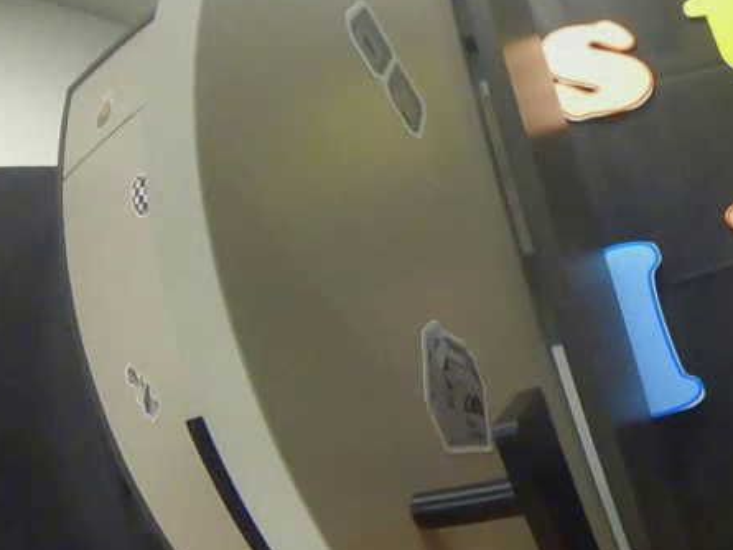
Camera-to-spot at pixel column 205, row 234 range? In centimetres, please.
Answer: 9.1 cm.
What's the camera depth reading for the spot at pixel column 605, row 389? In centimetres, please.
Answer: 29.4 cm.
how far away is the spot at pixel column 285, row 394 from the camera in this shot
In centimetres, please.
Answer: 9.6 cm.
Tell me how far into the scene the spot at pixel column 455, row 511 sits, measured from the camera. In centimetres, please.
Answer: 10.9 cm.
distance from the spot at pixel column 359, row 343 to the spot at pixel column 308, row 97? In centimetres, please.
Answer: 6.9 cm.
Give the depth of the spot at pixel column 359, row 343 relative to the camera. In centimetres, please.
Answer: 12.2 cm.
